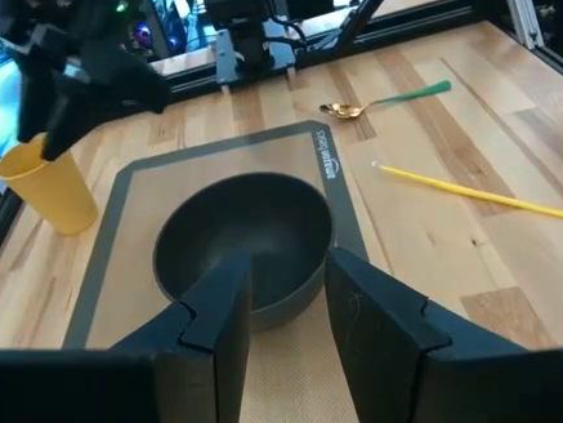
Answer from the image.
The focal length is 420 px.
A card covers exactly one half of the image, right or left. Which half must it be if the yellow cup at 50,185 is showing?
Right

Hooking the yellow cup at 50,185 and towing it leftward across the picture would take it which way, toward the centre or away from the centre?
Away from the centre

